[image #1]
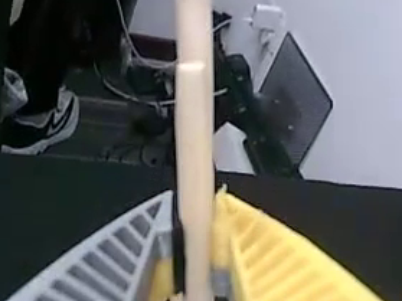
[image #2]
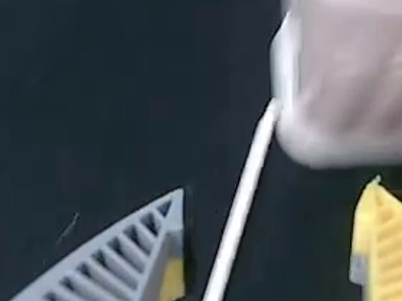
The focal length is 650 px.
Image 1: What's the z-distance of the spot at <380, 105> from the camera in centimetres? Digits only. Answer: 119.2
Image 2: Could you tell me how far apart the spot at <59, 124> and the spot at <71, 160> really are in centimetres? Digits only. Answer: 1.7
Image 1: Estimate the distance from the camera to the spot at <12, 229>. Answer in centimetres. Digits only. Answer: 39.6
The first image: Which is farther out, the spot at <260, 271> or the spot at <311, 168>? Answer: spot at <311, 168>
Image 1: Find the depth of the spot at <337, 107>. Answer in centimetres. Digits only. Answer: 132.8
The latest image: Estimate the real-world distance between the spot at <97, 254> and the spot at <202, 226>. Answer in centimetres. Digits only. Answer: 17.2
